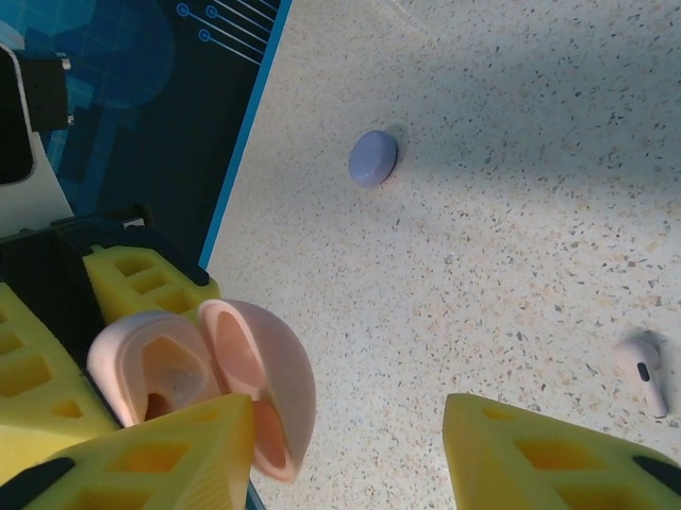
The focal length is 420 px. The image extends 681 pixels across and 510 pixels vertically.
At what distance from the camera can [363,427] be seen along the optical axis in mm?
316

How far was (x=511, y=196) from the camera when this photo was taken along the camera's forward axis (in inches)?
10.19

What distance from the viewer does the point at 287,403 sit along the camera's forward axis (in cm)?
9.1

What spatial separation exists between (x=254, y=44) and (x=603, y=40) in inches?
23.15

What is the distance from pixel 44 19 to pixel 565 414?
0.72 meters

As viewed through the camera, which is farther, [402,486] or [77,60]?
[77,60]

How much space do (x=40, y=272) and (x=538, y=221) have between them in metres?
0.24

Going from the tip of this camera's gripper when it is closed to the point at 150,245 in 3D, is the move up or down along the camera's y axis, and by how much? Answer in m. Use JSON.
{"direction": "up", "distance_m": 0.039}

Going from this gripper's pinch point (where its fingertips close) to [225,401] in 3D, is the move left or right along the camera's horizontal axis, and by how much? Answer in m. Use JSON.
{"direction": "left", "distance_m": 0.025}

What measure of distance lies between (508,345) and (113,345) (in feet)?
0.70

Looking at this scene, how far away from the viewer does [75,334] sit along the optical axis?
0.481 feet

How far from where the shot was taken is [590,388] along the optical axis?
0.661 feet

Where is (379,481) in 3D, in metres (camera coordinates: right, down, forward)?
(0.026, 0.157, 0.292)

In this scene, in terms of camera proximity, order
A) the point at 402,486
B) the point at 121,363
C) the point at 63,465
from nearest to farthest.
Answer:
1. the point at 63,465
2. the point at 121,363
3. the point at 402,486

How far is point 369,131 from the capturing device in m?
0.39

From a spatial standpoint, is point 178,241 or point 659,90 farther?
point 178,241

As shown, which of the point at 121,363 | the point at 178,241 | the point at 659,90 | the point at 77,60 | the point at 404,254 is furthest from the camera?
the point at 178,241

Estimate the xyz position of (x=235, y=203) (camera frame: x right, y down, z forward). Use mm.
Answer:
(-160, -84, 628)

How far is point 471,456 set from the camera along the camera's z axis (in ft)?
0.25

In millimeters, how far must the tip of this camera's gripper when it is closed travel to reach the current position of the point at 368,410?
238

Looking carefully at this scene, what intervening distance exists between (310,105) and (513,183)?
1.030ft

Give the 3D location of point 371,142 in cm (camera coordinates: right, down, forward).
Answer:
(2.5, -9.8, 35.2)

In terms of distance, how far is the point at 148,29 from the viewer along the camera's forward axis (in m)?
0.60

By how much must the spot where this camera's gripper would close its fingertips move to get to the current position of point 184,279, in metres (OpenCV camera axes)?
(-0.050, -0.028, 0.035)

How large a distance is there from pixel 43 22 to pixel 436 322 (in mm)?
633

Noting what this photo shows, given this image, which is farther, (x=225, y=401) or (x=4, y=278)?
(x=4, y=278)

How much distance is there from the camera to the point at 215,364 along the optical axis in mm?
101
